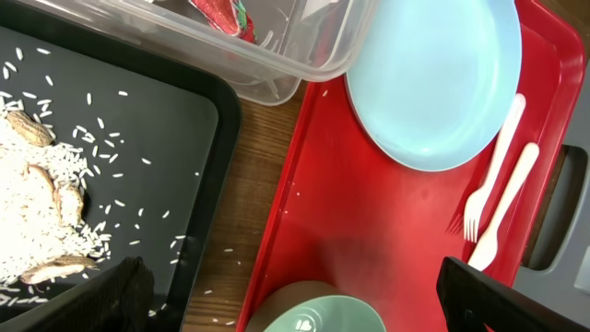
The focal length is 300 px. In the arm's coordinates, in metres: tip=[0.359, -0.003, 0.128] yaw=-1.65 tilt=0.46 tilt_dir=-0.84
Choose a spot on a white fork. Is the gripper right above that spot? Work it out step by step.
White fork: pixel (477, 198)
Going straight down, the gripper lands at: (234, 188)
Error right in the picture ≈ 0.245 m
Error up in the picture ≈ -0.022 m
Picture right, in the arm's axes = (cos(yaw), sin(yaw)) = (cos(-1.65), sin(-1.65)) = (-0.079, -0.997)
Picture up, in the arm's axes = (-sin(yaw), cos(yaw)) = (0.997, -0.079)
Move = error right × picture right + error up × picture up = 0.245 × (-0.079, -0.997) + (-0.022) × (0.997, -0.079) = (-0.041, -0.243) m
Target = tip + move = (0.359, -0.003) + (-0.041, -0.243) = (0.318, -0.246) m
Distance to move = √((-0.041)² + (-0.243)²) = 0.246 m
Lined up (within 0.02 m)? 0.246 ≥ 0.02, so no
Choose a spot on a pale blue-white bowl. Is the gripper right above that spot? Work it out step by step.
Pale blue-white bowl: pixel (433, 77)
Going straight down, the gripper lands at: (234, 188)
Error right in the picture ≈ 0.180 m
Error up in the picture ≈ 0.095 m
Picture right, in the arm's axes = (cos(yaw), sin(yaw)) = (cos(-1.65), sin(-1.65)) = (-0.079, -0.997)
Picture up, in the arm's axes = (-sin(yaw), cos(yaw)) = (0.997, -0.079)
Move = error right × picture right + error up × picture up = 0.180 × (-0.079, -0.997) + 0.095 × (0.997, -0.079) = (0.080, -0.187) m
Target = tip + move = (0.359, -0.003) + (0.080, -0.187) = (0.439, -0.190) m
Distance to move = √(0.080² + (-0.187)²) = 0.203 m
Lined up (within 0.02 m)? 0.203 ≥ 0.02, so no
